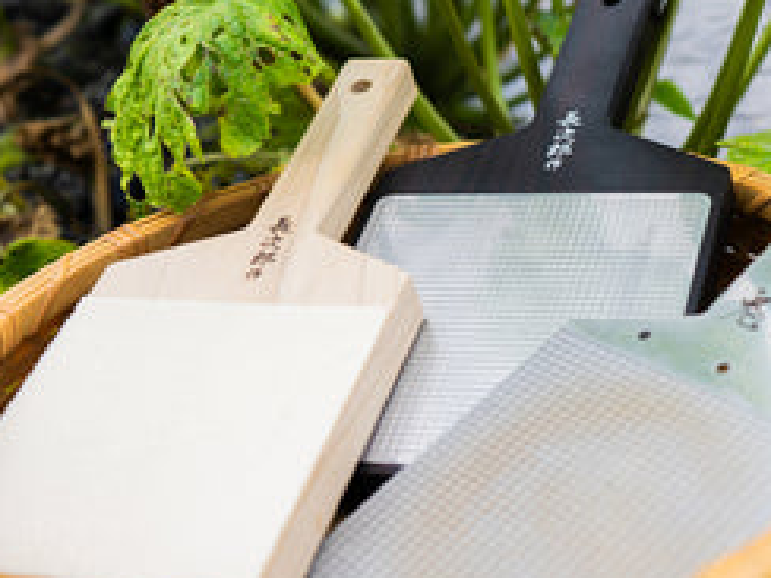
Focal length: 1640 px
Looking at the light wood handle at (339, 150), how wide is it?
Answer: 1.1 inches
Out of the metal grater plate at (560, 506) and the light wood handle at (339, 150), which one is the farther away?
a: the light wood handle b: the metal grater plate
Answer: a
